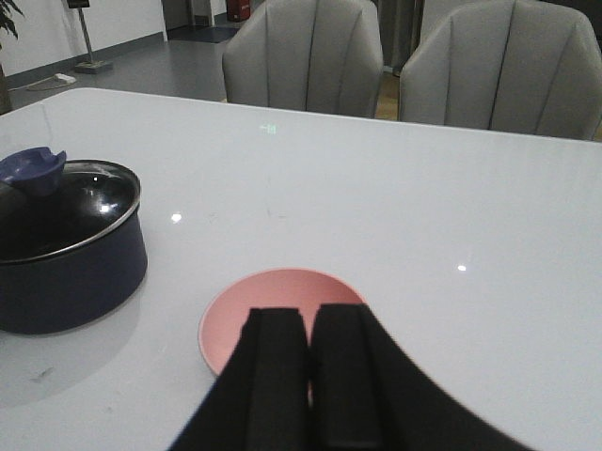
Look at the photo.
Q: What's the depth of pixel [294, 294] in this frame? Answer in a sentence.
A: In camera coordinates, pixel [294, 294] has a depth of 41.9 centimeters.
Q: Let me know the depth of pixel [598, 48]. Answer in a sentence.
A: Pixel [598, 48] lies at roughly 107.3 centimeters from the camera.
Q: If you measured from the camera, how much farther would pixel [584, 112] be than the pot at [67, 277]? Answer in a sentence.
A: The distance from the camera to pixel [584, 112] minus the distance to the pot at [67, 277] comes out to 67.1 centimeters.
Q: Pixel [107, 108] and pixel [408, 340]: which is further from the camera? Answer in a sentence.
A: Between pixel [107, 108] and pixel [408, 340], the more distant from the lens is pixel [107, 108].
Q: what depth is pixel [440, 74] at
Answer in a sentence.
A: The distance from the camera to pixel [440, 74] comes out to 120.9 centimeters.
